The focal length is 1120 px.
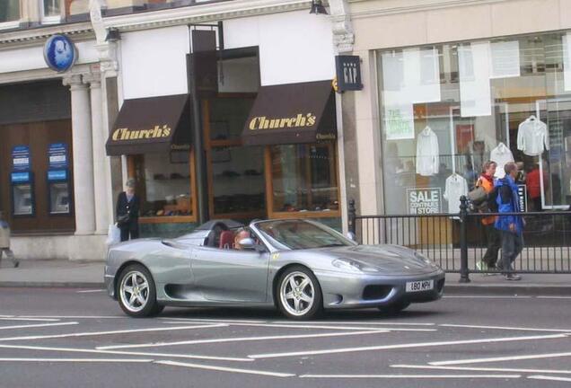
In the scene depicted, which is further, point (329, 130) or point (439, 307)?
point (329, 130)

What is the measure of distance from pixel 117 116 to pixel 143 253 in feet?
37.7

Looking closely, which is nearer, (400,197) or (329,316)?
(329,316)

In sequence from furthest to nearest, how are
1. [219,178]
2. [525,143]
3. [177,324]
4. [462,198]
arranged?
[219,178] → [525,143] → [462,198] → [177,324]

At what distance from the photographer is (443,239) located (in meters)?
18.8

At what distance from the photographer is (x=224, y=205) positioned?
84.4 feet

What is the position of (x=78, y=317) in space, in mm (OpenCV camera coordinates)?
(-2830, 1688, 15281)

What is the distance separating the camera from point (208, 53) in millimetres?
24281

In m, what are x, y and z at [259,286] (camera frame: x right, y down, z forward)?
(-0.32, 1.14, 13.85)

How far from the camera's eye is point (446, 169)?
887 inches

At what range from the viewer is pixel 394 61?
23.0 meters

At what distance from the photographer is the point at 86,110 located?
2669cm

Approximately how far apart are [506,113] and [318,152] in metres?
4.19

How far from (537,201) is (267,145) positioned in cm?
602

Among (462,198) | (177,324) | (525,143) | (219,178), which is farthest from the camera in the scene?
(219,178)

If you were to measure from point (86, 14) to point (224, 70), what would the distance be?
12.2ft

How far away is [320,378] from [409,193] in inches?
545

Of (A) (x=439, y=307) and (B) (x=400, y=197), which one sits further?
(B) (x=400, y=197)

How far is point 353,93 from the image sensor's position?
75.3ft

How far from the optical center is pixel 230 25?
80.0ft

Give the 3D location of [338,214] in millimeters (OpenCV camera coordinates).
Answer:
(1117, 423, 23375)

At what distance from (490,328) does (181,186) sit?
561 inches

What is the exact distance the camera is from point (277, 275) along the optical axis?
45.0 ft
